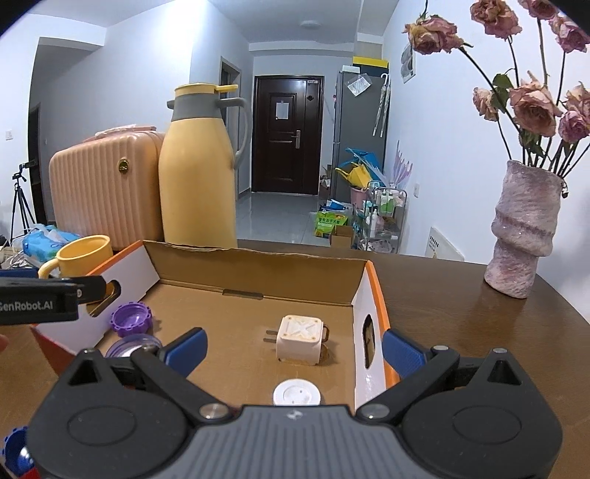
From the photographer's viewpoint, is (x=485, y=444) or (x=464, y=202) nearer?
(x=485, y=444)

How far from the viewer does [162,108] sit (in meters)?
2.201

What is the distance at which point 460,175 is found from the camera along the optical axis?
102.6cm

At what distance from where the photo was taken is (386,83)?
2.270 meters

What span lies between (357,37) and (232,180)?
140.47 inches

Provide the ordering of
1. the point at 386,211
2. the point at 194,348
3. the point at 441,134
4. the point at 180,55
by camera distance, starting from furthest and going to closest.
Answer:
the point at 180,55 → the point at 386,211 → the point at 441,134 → the point at 194,348

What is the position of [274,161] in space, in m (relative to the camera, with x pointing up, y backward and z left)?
(1.755, -4.355, 0.354)

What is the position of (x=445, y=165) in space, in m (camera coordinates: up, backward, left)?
(0.510, -1.182, -0.763)

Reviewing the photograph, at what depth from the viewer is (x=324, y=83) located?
369.7 centimetres

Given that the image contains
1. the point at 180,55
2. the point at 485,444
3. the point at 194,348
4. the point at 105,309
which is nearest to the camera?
the point at 485,444

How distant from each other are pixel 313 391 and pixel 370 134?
2.881 meters

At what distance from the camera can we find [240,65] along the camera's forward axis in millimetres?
3255

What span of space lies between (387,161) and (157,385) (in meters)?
2.831

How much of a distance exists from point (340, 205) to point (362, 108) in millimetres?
1088

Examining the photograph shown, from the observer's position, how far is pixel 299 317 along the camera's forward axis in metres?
0.279

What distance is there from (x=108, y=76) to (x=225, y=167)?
3286 mm

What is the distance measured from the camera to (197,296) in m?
0.364

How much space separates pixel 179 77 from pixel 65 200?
2452 millimetres

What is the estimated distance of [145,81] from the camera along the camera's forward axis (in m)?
2.065

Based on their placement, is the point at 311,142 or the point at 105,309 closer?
the point at 105,309

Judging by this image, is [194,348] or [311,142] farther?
[311,142]

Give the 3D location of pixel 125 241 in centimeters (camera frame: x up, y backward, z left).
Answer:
(4.8, -45.2, 32.6)

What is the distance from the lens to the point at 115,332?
0.272m
